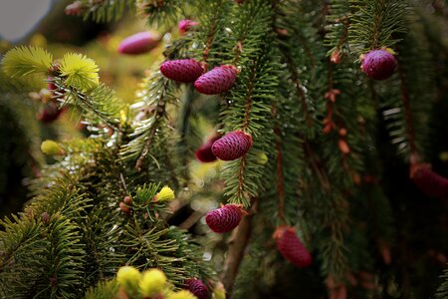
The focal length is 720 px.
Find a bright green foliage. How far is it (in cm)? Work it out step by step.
Pixel: (79, 71)
Opposite edges: (61, 59), (97, 85)
Size in the image = sqrt((97 - 61)**2 + (85 - 59)**2) = 44 px
Physical size ~ 4.1 cm
Distance from the camera = focal length * physical size / size in the image = 720 * 4.1 / 44 = 67.1 cm
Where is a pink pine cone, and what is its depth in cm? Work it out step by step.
Pixel: (216, 80)
Opposite edges: (196, 89), (236, 72)
Size in the image = sqrt((236 - 196)**2 + (89 - 72)**2) = 43 px
Physical size ~ 4.0 cm
Distance from the camera = focal length * physical size / size in the image = 720 * 4.0 / 43 = 67.0 cm
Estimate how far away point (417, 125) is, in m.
0.834
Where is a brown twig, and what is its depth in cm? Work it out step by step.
Pixel: (407, 110)
Opposite edges: (398, 61), (414, 153)
Size in the image = sqrt((414 - 398)**2 + (153 - 61)**2) = 93 px
Physical size ~ 10.7 cm
Distance from the camera = focal length * physical size / size in the image = 720 * 10.7 / 93 = 82.8 cm
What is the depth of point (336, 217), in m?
0.862
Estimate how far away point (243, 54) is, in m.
0.724
